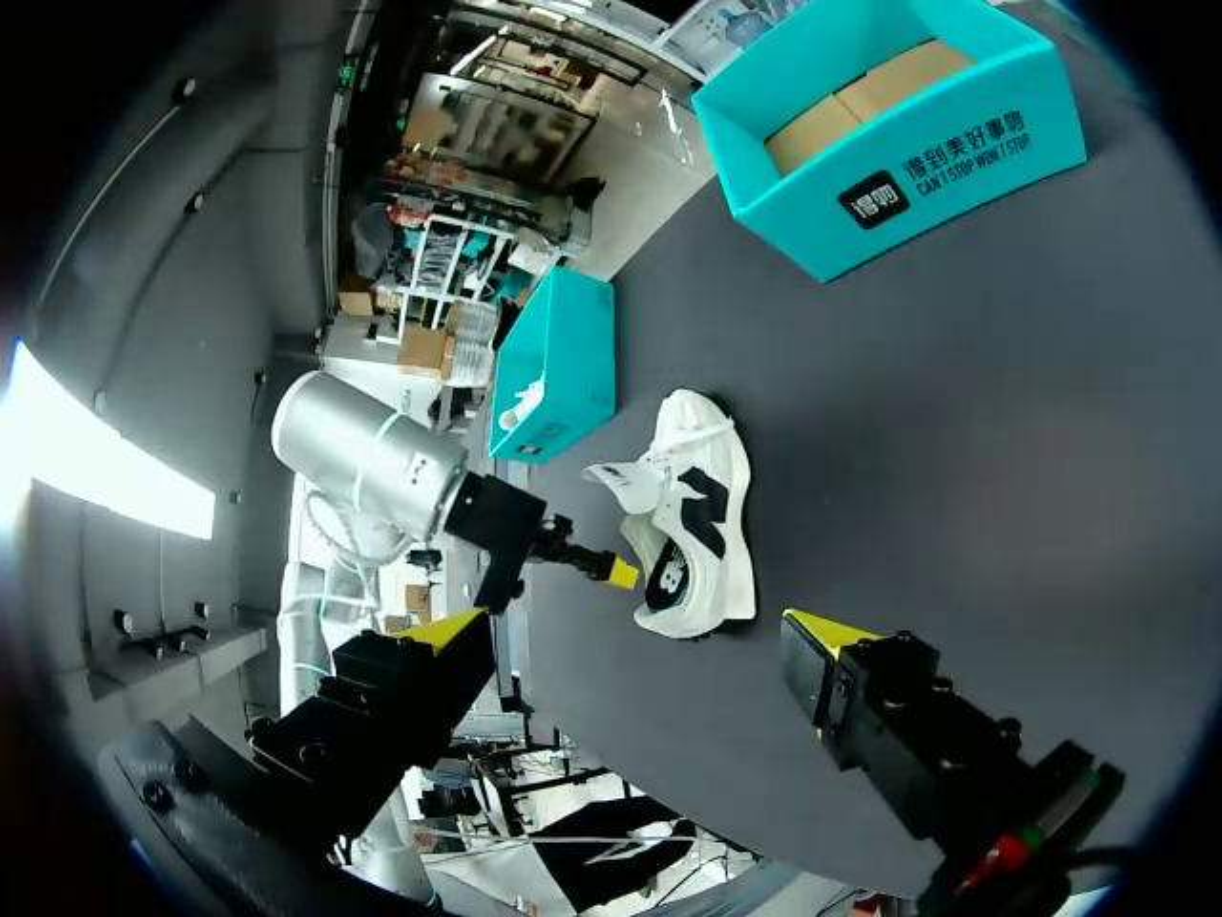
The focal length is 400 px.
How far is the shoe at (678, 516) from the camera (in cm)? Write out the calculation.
Real size ≈ 14.0 cm
Edge pixels: (624, 535), (745, 493)
Apparent size = √((745 − 624)² + (535 − 493)²) = 128 px
Depth = focal length × real size ÷ apparent size = 400 × 14.0 ÷ 128 = 43.8 cm
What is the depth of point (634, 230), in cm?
239.8
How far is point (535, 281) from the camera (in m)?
3.578
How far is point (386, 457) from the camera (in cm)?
28.4
